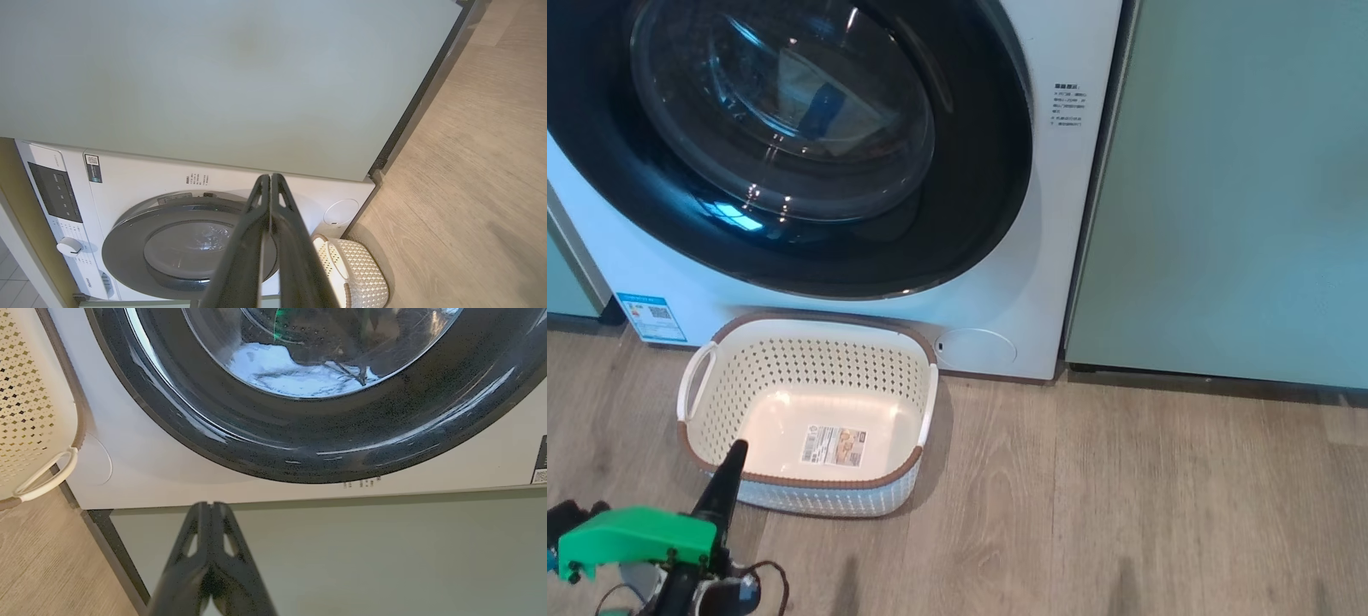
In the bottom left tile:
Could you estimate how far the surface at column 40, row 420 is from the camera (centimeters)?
43.9 cm.
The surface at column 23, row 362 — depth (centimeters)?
41.6 cm.
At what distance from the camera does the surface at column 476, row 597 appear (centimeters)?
54.7 cm.
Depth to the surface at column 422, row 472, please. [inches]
17.6 in.
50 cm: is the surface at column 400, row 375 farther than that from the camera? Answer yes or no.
No.
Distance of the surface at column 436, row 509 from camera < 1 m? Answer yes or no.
Yes.
